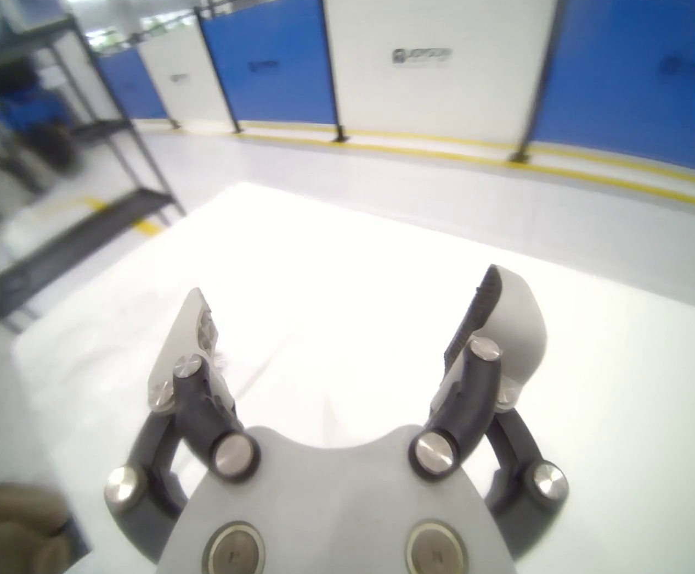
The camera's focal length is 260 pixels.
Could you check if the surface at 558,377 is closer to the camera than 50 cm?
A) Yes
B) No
A) Yes
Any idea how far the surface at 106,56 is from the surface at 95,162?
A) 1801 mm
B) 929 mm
A) 1801 mm
